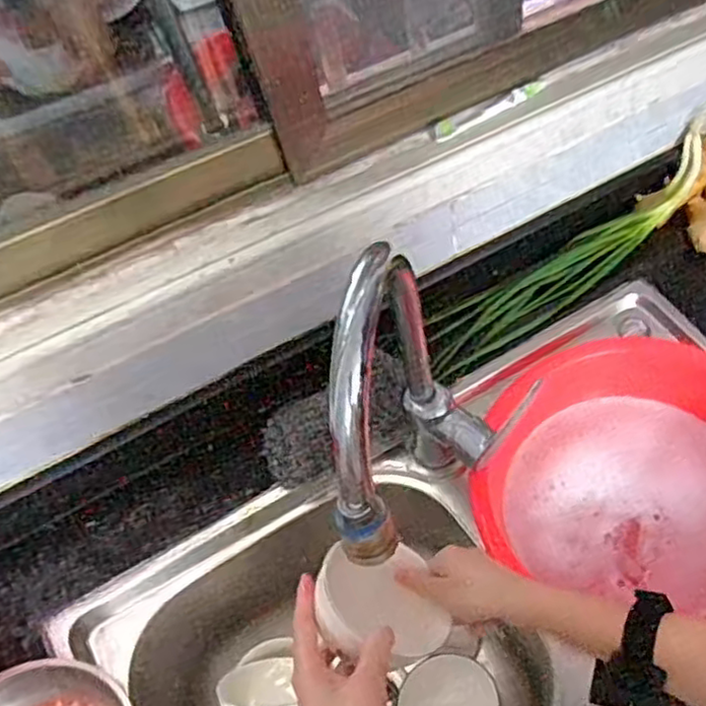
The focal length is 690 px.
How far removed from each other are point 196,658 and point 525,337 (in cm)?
52.4

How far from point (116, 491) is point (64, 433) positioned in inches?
2.93

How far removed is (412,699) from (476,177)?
57.2 centimetres

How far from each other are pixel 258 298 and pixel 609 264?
446 millimetres

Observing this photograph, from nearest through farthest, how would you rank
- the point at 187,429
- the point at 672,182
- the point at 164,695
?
the point at 164,695, the point at 187,429, the point at 672,182

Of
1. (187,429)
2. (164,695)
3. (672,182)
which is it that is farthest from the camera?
(672,182)

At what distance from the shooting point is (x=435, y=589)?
0.499 metres

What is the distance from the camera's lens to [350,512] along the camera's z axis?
455mm

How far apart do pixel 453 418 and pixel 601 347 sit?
0.868 ft

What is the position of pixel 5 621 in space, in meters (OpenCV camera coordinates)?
(-0.322, 0.261, 0.712)

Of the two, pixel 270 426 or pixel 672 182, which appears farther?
pixel 672 182

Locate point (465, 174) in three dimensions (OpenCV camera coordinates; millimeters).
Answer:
(123, -184, 751)

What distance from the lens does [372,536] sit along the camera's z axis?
1.546ft

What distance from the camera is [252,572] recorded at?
74.3 centimetres

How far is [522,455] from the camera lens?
772 millimetres

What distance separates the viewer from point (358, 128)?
742mm

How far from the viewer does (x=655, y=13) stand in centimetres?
78.5

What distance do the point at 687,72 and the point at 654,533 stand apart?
536 millimetres

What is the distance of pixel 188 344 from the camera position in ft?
2.488

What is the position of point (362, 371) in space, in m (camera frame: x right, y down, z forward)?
(0.008, 0.013, 0.416)

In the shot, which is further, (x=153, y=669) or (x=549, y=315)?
(x=549, y=315)

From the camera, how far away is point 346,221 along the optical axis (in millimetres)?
725
